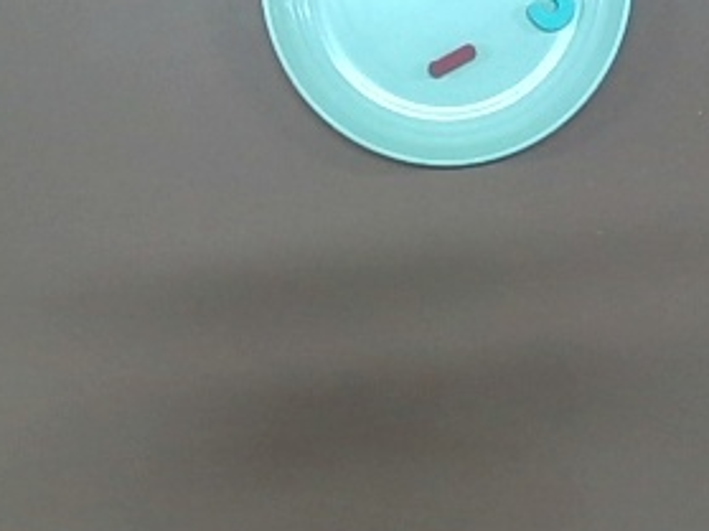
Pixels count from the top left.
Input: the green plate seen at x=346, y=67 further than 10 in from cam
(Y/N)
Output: Y
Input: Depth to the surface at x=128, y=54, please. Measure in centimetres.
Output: 55.3 cm
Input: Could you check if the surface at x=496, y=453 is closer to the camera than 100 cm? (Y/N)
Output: Y
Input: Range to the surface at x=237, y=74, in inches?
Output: 21.8 in
